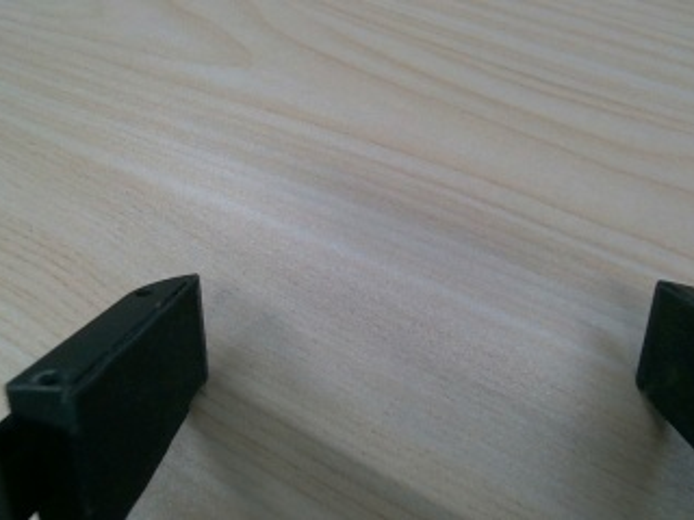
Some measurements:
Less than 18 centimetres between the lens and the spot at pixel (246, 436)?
Yes.
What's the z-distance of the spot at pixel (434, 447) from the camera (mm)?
Approx. 94 millimetres.
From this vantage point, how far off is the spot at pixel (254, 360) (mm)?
Approx. 104 millimetres.
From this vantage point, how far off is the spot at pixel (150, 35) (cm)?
Approx. 15.2 centimetres.
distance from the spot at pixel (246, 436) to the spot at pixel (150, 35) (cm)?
Approx. 12.8 centimetres.
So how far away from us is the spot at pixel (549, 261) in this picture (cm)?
Approx. 11.1 centimetres.
